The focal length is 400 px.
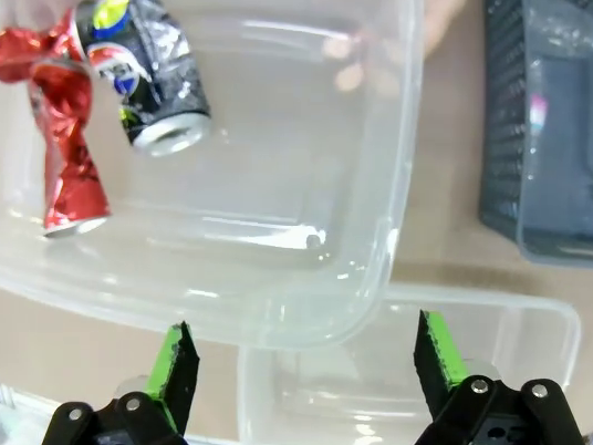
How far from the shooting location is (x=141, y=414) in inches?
3.44

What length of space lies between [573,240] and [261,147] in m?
0.36

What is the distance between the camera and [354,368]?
1.419 feet

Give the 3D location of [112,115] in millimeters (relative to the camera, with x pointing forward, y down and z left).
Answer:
(422, -125, 213)

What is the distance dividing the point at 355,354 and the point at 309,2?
38.0 cm

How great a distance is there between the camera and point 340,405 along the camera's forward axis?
17.27 inches

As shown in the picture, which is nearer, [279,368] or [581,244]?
[581,244]

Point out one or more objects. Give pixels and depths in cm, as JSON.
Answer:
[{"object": "held tub", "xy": [272, 182], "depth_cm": 41.3}]

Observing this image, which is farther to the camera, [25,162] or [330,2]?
[25,162]

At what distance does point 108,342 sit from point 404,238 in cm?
38.5

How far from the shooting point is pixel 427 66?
0.40 m

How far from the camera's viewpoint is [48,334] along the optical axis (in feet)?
1.56

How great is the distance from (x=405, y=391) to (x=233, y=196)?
29.6 cm

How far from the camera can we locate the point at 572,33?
0.36m

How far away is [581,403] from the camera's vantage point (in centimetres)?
41.1

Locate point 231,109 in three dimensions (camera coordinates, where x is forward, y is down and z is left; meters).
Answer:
(0.406, -0.119, 0.068)

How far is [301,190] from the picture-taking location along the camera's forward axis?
0.41 m
